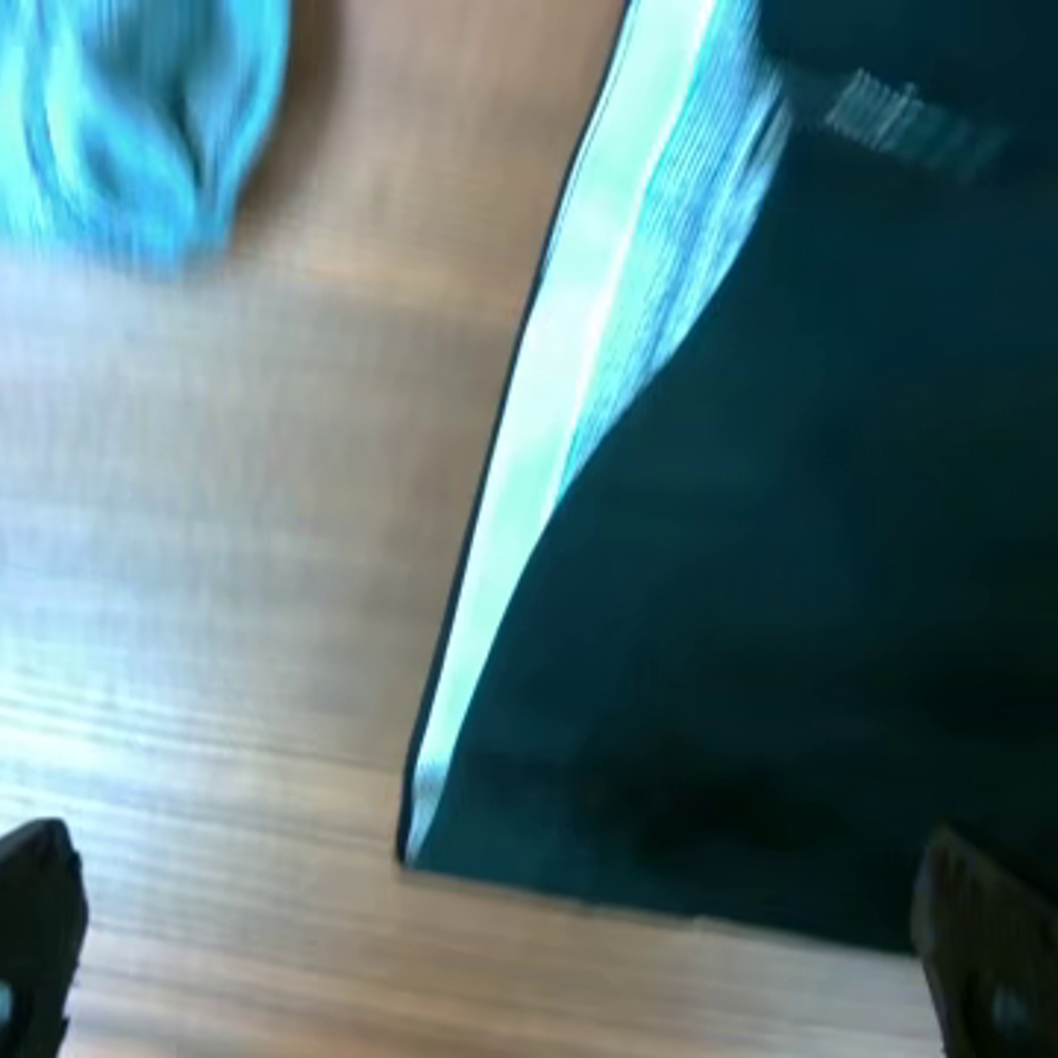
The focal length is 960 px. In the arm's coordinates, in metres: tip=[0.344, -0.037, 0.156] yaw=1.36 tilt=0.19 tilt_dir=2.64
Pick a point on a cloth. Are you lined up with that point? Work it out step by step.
Cloth: at (51, 119)
Spot straight below the gripper: (469, 489)
Error right in the image: about -0.083 m
Error up in the image: about 0.086 m
Image right, in the arm's axes = (cos(yaw), sin(yaw)) = (cos(1.36), sin(1.36)) = (0.209, 0.978)
Image up, in the arm's axes = (-sin(yaw), cos(yaw)) = (-0.978, 0.209)
Move = error right * image right + error up * image up = -0.083 * (0.209, 0.978) + 0.086 * (-0.978, 0.209) = (-0.101, -0.063) m
New position = tip + move = (0.344, -0.037) + (-0.101, -0.063) = (0.243, -0.100) m
Length of the move = sqrt((-0.101)^2 + (-0.063)^2) = 0.119 m
Lined up (within 0.02 m)? 0.119 >= 0.02, so no
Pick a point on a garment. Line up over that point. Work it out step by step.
Garment: at (985, 568)
Spot straight below the gripper: (469, 489)
Error right in the image: about 0.145 m
Error up in the image: about -0.022 m
Image right, in the arm's axes = (cos(yaw), sin(yaw)) = (cos(1.36), sin(1.36)) = (0.209, 0.978)
Image up, in the arm's axes = (-sin(yaw), cos(yaw)) = (-0.978, 0.209)
Move = error right * image right + error up * image up = 0.145 * (0.209, 0.978) + (-0.022) * (-0.978, 0.209) = (0.052, 0.137) m
New position = tip + move = (0.344, -0.037) + (0.052, 0.137) = (0.396, 0.100) m
Length of the move = sqrt(0.052^2 + 0.137^2) = 0.147 m
Lined up to begin with (within 0.02 m)? 0.147 >= 0.02, so no
